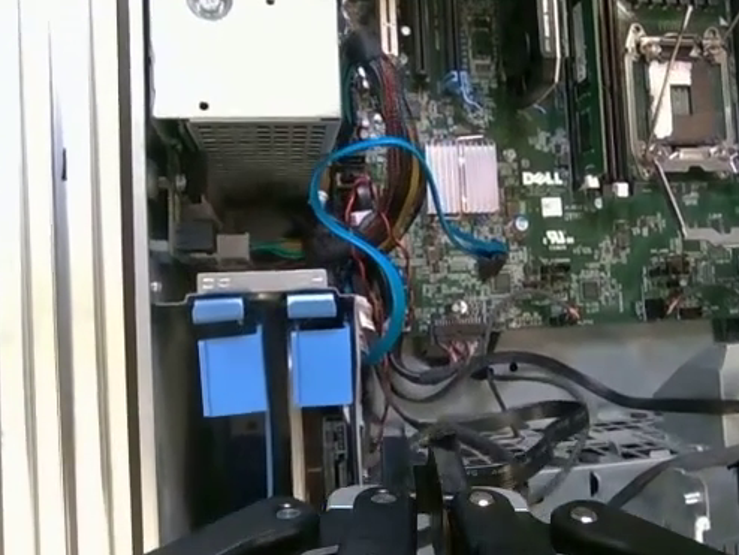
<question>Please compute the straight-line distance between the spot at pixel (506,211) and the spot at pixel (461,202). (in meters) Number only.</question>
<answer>0.030</answer>
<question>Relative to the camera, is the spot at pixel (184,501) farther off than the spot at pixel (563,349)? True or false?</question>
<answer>false</answer>
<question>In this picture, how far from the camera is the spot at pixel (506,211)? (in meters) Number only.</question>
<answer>0.359</answer>
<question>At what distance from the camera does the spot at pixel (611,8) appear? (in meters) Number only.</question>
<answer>0.374</answer>
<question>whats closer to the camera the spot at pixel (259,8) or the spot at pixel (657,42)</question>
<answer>spot at pixel (259,8)</answer>
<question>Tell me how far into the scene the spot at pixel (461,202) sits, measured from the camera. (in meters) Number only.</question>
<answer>0.352</answer>
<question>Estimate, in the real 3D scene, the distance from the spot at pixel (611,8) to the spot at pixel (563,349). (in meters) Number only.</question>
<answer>0.219</answer>
